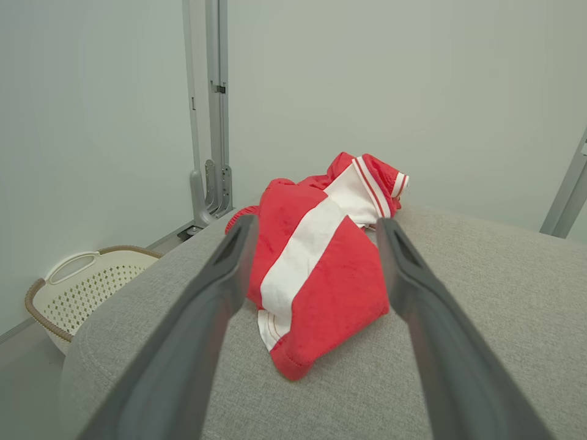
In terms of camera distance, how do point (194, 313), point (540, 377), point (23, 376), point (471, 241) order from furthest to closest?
point (23, 376) → point (471, 241) → point (540, 377) → point (194, 313)

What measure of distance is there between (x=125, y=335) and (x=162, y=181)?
0.604 m

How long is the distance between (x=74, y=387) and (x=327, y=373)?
17.9 centimetres

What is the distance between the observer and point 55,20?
0.477 metres

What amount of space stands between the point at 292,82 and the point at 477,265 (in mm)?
569

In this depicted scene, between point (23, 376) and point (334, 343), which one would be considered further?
point (23, 376)

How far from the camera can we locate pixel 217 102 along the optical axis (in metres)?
0.784

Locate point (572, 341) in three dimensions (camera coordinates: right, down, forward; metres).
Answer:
(0.243, 0.107, 0.241)

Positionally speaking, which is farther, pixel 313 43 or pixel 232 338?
pixel 313 43

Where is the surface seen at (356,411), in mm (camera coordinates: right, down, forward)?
(42, 127, 196)

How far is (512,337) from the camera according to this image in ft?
0.803

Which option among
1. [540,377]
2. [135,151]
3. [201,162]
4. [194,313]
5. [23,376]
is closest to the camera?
[194,313]

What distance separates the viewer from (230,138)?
815mm

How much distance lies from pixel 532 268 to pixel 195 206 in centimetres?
81.0

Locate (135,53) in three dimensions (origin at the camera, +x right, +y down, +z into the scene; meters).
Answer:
(-0.329, -0.348, 0.615)

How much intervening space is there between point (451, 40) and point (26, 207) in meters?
0.857

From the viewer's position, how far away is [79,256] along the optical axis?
24.87 inches

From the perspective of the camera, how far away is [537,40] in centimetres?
52.6

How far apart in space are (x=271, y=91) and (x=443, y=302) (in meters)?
0.738

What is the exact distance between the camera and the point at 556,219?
2.176 feet

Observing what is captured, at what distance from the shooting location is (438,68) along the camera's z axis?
599mm

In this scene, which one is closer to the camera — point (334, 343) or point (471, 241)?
point (334, 343)

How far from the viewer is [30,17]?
0.440 m
